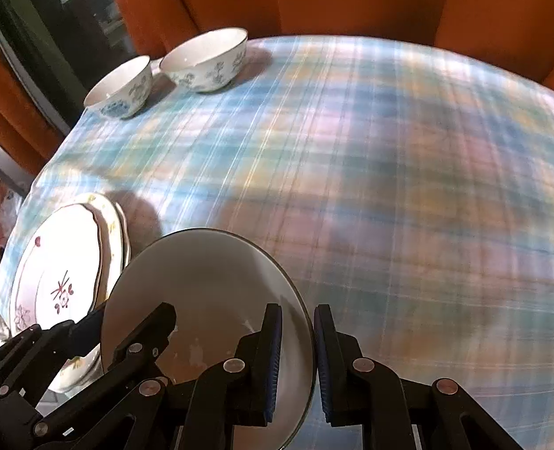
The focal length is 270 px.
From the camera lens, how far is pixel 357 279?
0.19 m

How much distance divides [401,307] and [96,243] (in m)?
0.24

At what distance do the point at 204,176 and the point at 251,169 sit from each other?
0.05m

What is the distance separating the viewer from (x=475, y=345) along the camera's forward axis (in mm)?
146

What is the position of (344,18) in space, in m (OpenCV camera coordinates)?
(0.102, -0.342, 0.343)

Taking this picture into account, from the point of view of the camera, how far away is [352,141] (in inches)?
10.01

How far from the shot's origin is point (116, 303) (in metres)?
0.12

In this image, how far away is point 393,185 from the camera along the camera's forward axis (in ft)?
0.73

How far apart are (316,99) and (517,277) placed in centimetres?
28.1

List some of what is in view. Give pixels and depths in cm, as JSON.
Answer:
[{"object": "wide grey-white bowl", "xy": [200, 277], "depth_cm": 13.6}]

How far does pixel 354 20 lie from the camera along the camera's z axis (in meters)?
0.34

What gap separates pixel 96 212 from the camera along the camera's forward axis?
0.720 feet

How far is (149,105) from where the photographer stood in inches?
14.53

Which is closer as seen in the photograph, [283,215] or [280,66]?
[283,215]

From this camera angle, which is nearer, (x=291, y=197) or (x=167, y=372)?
(x=167, y=372)

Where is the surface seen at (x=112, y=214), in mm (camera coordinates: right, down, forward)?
(-149, -12, 213)

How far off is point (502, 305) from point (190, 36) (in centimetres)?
60.9

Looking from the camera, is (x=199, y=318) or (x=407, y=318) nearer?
(x=199, y=318)
